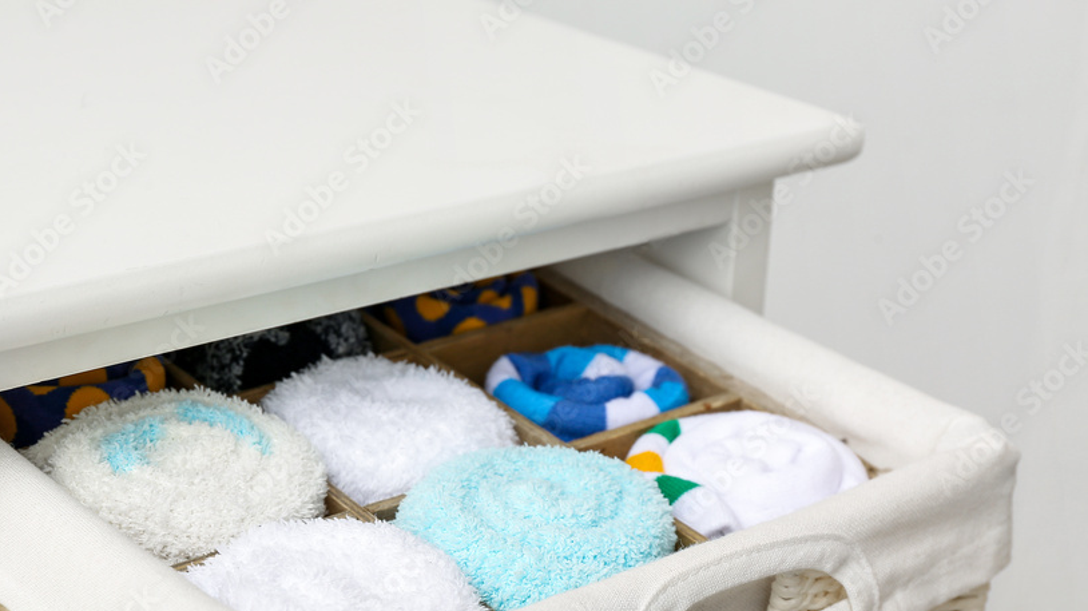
Looking through the camera, the wooden compartment grid is about 76.1 cm away.
In camera coordinates, the light blue rolled sock at (537,519) has a depth of 61.1 cm.
The length of the light blue rolled sock at (537,519) is about 8.4 cm.
Going straight from the wooden compartment grid at (546,334) to the light blue rolled sock at (537,519) covers 16.4 cm.
